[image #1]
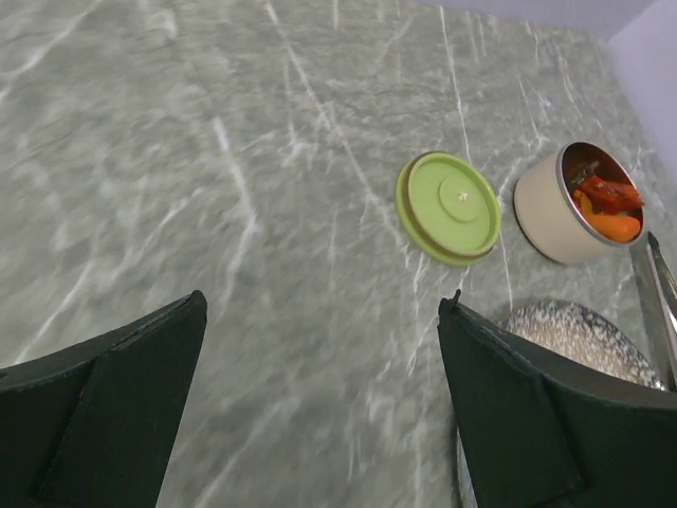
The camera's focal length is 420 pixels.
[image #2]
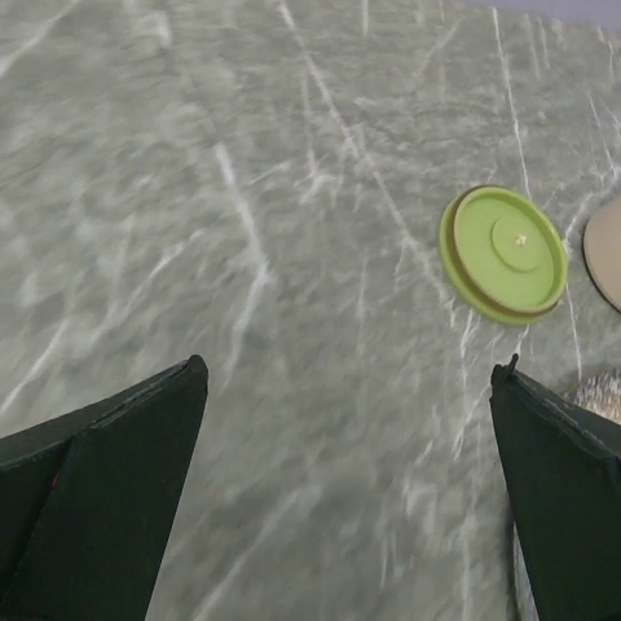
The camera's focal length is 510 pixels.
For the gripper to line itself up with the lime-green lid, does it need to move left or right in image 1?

right

